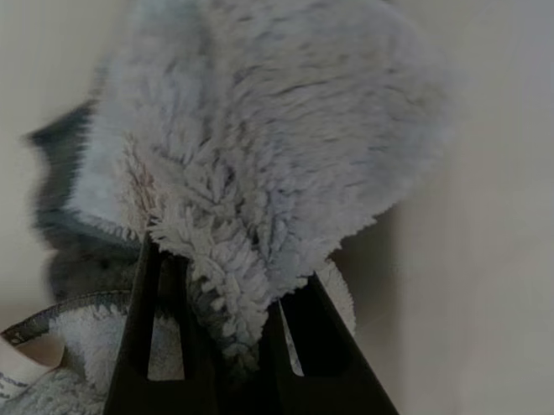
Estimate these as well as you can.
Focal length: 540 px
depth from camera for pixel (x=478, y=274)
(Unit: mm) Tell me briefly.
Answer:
In camera coordinates, pixel (x=478, y=274) has a depth of 209 mm.
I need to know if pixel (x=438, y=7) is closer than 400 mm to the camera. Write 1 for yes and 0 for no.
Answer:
1
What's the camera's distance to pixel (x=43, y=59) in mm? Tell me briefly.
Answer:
The depth at pixel (x=43, y=59) is 200 mm.
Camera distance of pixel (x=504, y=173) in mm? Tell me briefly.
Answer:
Looking through the camera, pixel (x=504, y=173) is about 196 mm away.
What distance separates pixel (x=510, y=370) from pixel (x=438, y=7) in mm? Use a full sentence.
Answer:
The vector from pixel (x=510, y=370) to pixel (x=438, y=7) has a length of 140 mm.
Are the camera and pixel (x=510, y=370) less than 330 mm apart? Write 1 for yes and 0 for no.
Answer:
1
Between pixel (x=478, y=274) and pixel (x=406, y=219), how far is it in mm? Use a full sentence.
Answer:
The segment joining pixel (x=406, y=219) and pixel (x=478, y=274) has a length of 35 mm.
